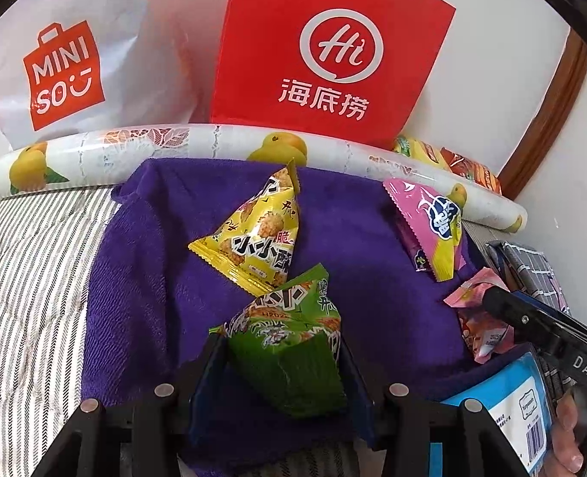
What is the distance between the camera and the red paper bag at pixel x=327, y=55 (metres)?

The depth is 0.214 metres.

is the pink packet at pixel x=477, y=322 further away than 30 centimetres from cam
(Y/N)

N

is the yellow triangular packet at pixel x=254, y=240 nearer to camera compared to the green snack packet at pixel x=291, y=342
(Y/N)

N

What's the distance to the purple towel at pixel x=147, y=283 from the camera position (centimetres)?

It's 12.6 centimetres away.

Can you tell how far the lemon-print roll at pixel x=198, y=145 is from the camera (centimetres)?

I'd say 20.1 centimetres.

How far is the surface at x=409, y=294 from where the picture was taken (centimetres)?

About 21.0 centimetres from the camera.

